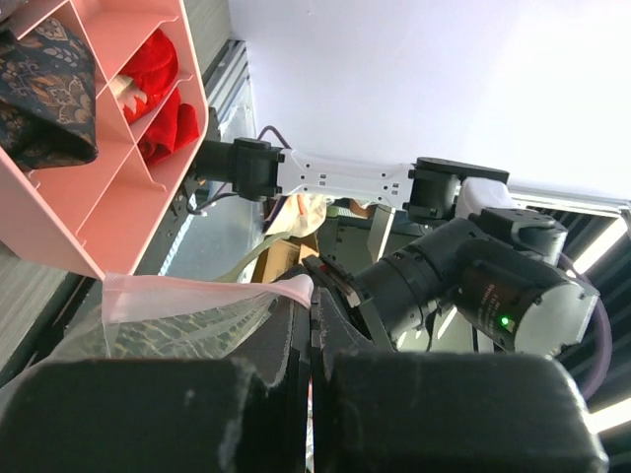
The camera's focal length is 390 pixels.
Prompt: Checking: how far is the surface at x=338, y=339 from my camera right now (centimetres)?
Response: 8.7 centimetres

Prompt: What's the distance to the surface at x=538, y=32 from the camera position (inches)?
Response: 25.7 inches

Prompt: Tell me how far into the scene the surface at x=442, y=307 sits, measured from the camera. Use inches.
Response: 11.2 inches

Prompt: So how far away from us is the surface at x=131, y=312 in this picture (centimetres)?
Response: 15.0 centimetres

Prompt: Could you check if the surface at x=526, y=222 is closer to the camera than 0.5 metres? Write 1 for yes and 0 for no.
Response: 1

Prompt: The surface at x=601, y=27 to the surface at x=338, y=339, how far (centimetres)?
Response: 80.7 centimetres

